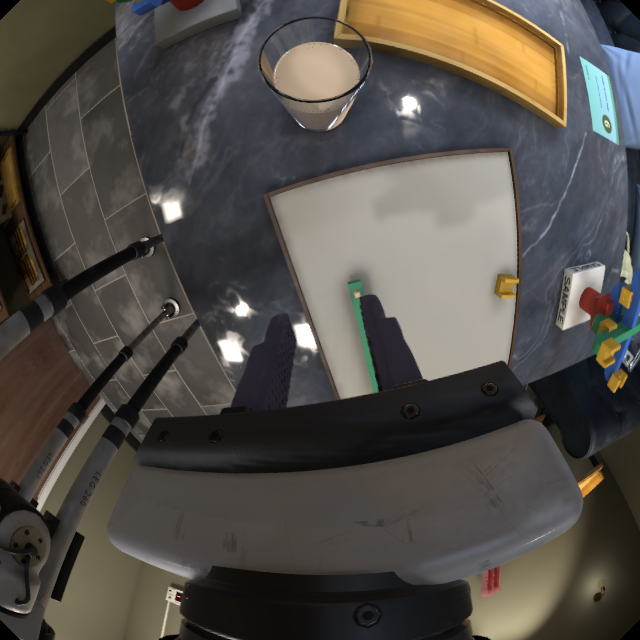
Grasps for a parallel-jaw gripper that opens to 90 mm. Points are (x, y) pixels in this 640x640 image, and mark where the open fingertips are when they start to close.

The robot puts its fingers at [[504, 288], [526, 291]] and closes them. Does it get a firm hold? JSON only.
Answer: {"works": false, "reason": "finger_hits_object"}

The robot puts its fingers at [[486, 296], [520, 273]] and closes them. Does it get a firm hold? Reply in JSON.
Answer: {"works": true}

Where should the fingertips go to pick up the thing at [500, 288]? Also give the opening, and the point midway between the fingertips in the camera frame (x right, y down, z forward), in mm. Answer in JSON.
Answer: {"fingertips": [[491, 284], [515, 285]], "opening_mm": 48, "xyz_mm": [262, -50, 311]}

